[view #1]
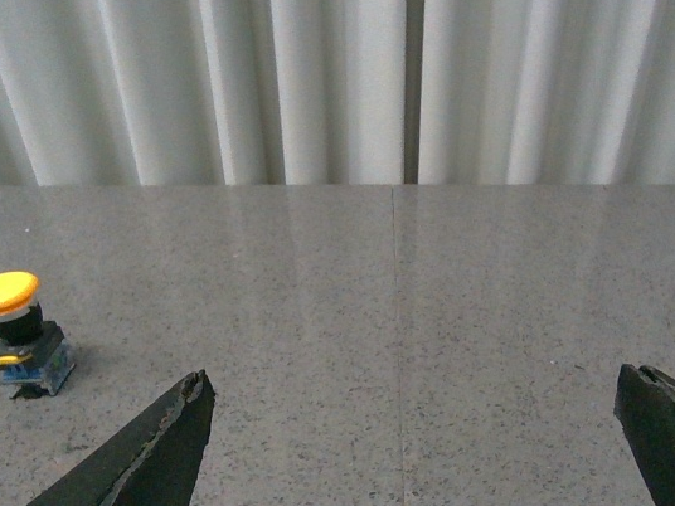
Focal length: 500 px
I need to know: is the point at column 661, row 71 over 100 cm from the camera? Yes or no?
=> No.
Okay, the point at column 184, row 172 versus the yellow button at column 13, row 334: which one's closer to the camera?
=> The yellow button at column 13, row 334 is nearer.
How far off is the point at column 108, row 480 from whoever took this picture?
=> I'd say 6.8 cm.
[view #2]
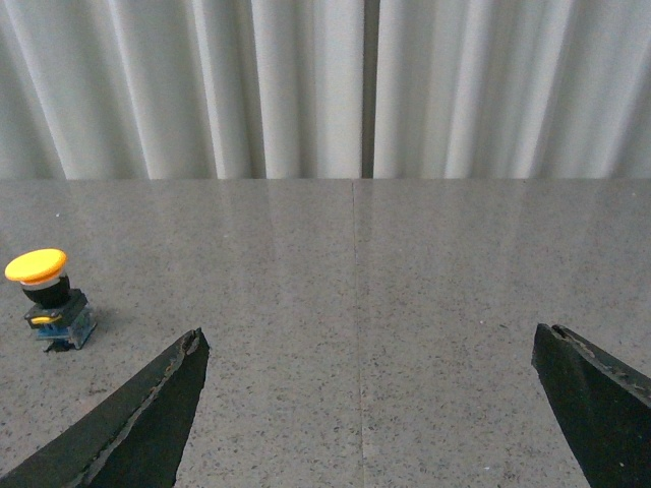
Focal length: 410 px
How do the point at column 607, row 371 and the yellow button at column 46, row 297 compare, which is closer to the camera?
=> It looks like the point at column 607, row 371 is nearer.
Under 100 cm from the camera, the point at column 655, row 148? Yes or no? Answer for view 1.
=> Yes.
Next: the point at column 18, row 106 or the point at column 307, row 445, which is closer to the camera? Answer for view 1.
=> The point at column 307, row 445, I think.
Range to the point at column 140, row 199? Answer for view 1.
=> Roughly 63.2 cm.
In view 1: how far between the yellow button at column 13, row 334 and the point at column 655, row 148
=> The distance is about 72.2 cm.
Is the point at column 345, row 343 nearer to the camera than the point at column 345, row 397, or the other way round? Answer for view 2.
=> The nearer one is the point at column 345, row 397.
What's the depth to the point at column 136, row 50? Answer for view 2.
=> Estimated at 56.4 cm.
